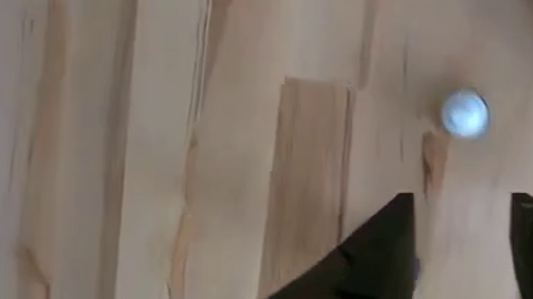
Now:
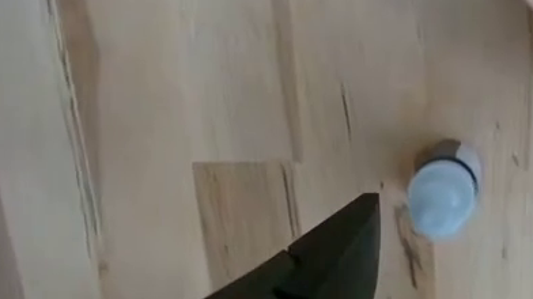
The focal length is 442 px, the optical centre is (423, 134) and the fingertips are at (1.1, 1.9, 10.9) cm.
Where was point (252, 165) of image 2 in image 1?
[327, 84]
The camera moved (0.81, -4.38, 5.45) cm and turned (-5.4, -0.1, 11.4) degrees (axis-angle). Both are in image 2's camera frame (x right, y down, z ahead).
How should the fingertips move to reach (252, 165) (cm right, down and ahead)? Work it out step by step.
In image 1: (327, 84)
Lens distortion: small
With the camera's turn undone = (327, 84) rotated by (5.4, 0.1, -11.4) degrees = (314, 62)
Shift in y = 62 - 165 = -103 px
Pixels from centre = 62 - 134 = -72 px
Depth = (focal length × move down - pixels from centre × move ahead) / shift = (442 × (-4.38) - (-72) × 5.45) / (-103) = (-1935.96 - (-392.4)) / (-103) = -1543.56 / (-103) = 15.0 cm
Right of the camera = (x - centre x) × depth / focal length = (252 - 423) × 15.0 / 442 = -5.8 cm
Down from the camera = (y - centre y) × depth / focal length = (165 - 134) × 15.0 / 442 = 1.1 cm
Offset = (right, down, depth) - fingertips = (-5.8, 1.1, 15.0) - (1.1, 1.9, 10.9) = (-6.9, -0.8, 4.1) cm
Is that point where the fingertips would close? no
